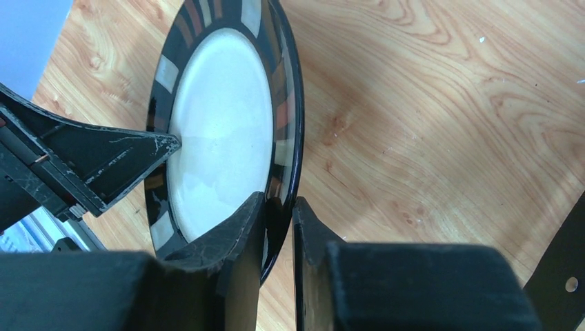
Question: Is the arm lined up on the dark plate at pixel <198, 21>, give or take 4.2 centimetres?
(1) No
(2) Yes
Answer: 1

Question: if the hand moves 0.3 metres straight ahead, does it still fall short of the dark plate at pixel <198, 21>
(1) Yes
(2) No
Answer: 2

